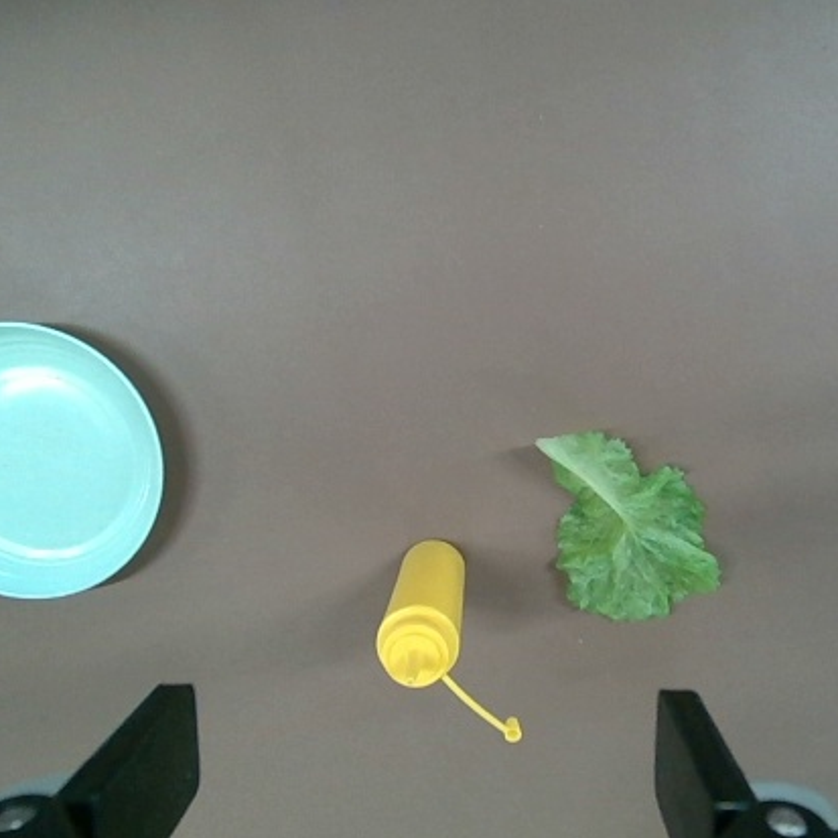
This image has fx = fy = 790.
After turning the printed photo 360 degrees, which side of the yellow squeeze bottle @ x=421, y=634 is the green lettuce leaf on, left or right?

Right.

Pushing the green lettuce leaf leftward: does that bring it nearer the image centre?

Yes.

